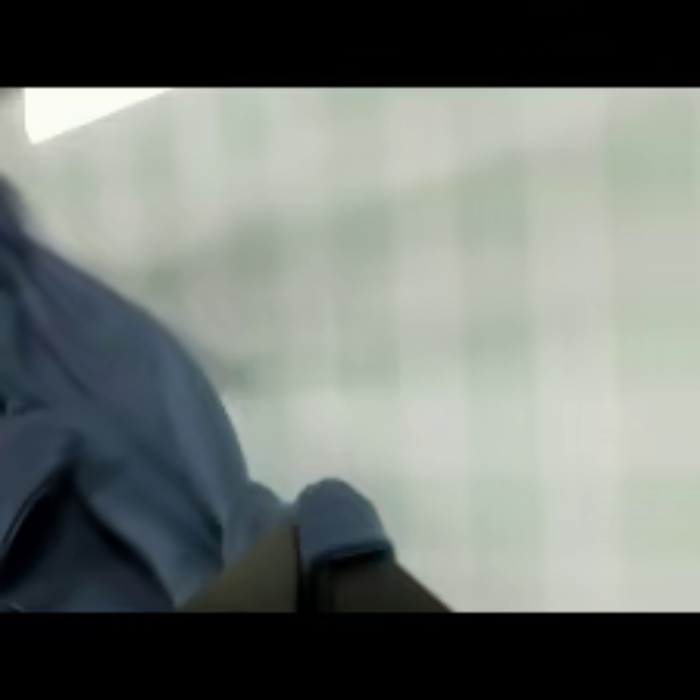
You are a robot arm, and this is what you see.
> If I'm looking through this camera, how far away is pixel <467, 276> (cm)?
38.7
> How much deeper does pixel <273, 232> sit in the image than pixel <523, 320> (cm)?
7.3
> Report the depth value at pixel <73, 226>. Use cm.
53.4
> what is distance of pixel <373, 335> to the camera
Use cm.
42.1
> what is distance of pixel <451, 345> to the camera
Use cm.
39.6
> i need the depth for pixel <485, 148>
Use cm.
37.4
